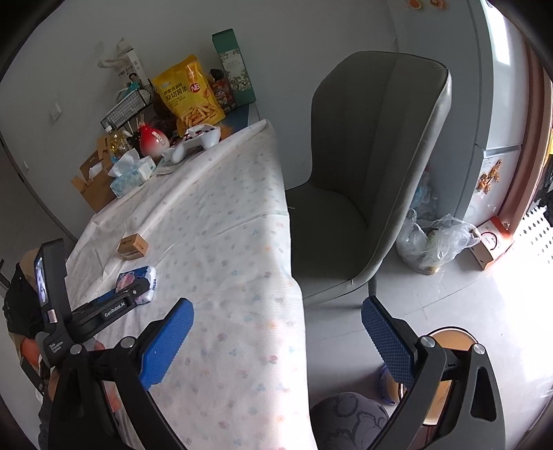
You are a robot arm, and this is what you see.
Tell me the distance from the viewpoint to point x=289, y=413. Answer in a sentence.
The depth is 0.132 meters.
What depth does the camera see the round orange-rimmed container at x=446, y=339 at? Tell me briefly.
Maybe 0.368 meters.
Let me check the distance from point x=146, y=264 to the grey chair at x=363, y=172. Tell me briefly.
Looks like 0.542 meters.
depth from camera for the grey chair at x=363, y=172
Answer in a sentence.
I'd say 0.522 meters.
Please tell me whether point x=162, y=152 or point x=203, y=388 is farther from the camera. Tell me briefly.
Farther: point x=162, y=152
